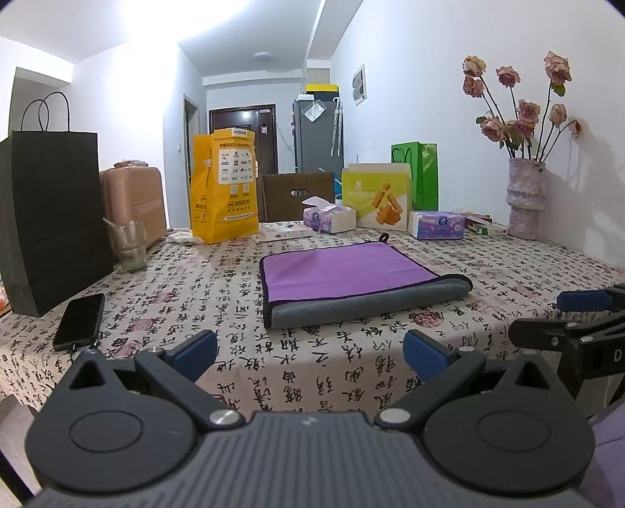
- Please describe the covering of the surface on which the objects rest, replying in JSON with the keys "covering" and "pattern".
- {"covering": "tablecloth", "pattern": "dark script-like characters on a pale background"}
- Using depth, how far is the folded towel at pixel [351, 279] from the point at [239, 113]? Answer in feet. Tell me briefly.
- 17 feet
- Tell me whether the point at [454, 118] is closer to the camera than the folded towel at pixel [351, 279].
- no
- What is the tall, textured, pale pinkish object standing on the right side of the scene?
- It is a vase holding long-stemmed flowers.
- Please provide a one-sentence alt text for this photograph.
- A robotic gripper faces a household table holding a folded purple and grey cloth, with assorted bags, boxes and flowers behind it.
